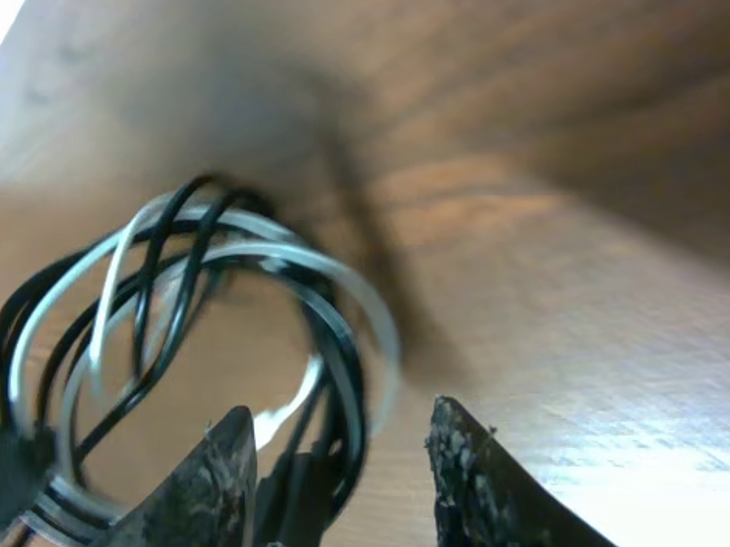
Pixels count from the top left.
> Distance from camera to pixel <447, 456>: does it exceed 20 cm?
nope
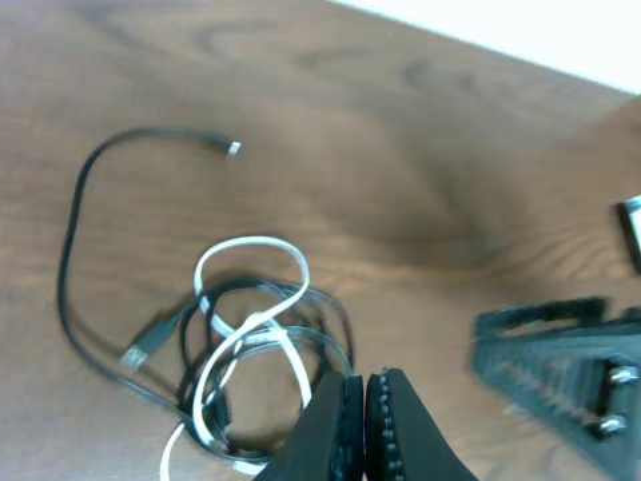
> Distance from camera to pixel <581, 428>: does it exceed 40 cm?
nope
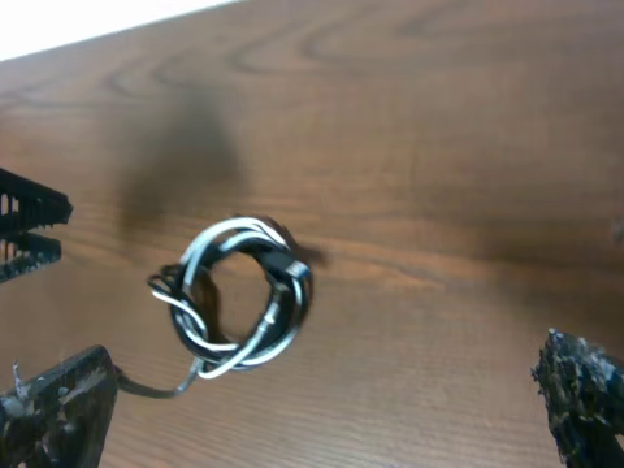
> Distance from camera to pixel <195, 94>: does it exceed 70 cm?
nope
